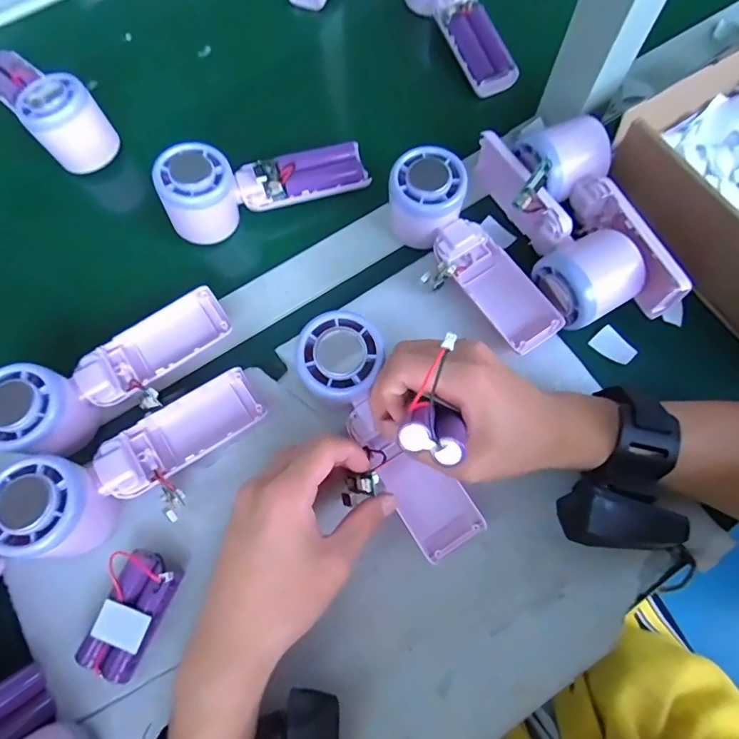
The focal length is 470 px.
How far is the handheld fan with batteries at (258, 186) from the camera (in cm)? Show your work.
Endpoints: (167, 215), (358, 143)
Real size ≈ 16.7 cm
Size in the image = √((358 - 167)² + (215 - 143)²) = 204 px
Distance from the camera = focal length × real size / size in the image = 470 × 16.7 / 204 = 38.5 cm
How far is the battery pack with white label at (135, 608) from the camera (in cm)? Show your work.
Endpoints: (157, 553), (96, 674)
Real size ≈ 8.2 cm
Size in the image = √((157 - 96)² + (674 - 553)²) = 136 px
Distance from the camera = focal length × real size / size in the image = 470 × 8.2 / 136 = 28.3 cm
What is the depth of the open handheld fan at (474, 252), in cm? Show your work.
Endpoints: (399, 157), (527, 353)
Real size ≈ 16.9 cm
Size in the image = √((527 - 399)² + (353 - 157)²) = 234 px
Distance from the camera = focal length × real size / size in the image = 470 × 16.9 / 234 = 33.9 cm
